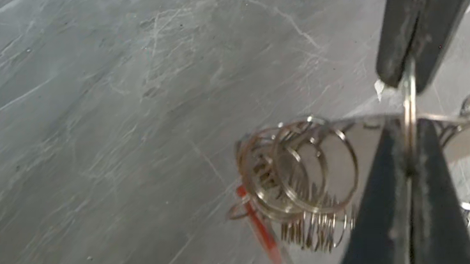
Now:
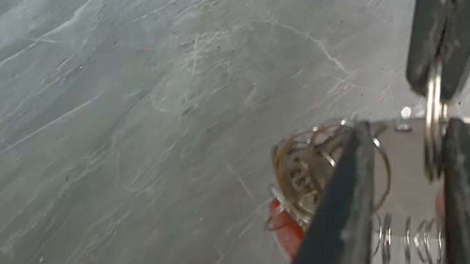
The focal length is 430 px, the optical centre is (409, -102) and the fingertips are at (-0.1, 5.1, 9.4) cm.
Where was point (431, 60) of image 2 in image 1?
[402, 56]
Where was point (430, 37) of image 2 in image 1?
[401, 32]
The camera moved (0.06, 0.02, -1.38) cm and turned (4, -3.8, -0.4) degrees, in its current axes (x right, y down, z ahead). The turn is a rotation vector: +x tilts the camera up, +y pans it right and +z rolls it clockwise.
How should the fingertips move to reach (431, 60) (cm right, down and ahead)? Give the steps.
Match in image 1: (402, 56)
Lens distortion: small
Without the rotation = (402, 56) rotated by (-4, 3.8, 0.4) degrees = (430, 91)
Parallax in y = 91 - 60 = 31 px
Pixels from centre = 91 - (-102) = 193 px
Depth = (focal length · move down - pixels from centre · move ahead) / parallax = (430 · 0.02 - 193 · (-1.38)) / 31 = (8.6 - (-266.34)) / 31 = 274.94 / 31 = 8.9 cm
Right of the camera ≈ 0.5 cm
Down from the camera ≈ 3.1 cm
From the fingertips = (right, down, depth) - fingertips = (0.5, 3.1, 8.9) - (-0.1, 5.1, 9.4) = (0.6, -2.0, -0.5) cm
Between the fingers? no
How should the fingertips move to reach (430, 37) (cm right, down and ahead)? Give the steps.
Match in image 1: (401, 32)
Lens distortion: small
Without the rotation = (401, 32) rotated by (-4, 3.8, 0.4) degrees = (429, 66)
Parallax in y = 66 - 37 = 29 px
Pixels from centre = 66 - (-102) = 168 px
Depth = (focal length · move down - pixels from centre · move ahead) / parallax = (430 · 0.02 - 168 · (-1.38)) / 29 = (8.6 - (-231.84)) / 29 = 240.44 / 29 = 8.3 cm
Right of the camera ≈ 0.4 cm
Down from the camera ≈ 2.5 cm
From the fingertips = (right, down, depth) - fingertips = (0.4, 2.5, 8.3) - (-0.1, 5.1, 9.4) = (0.5, -2.6, -1.1) cm
Between the fingers? no
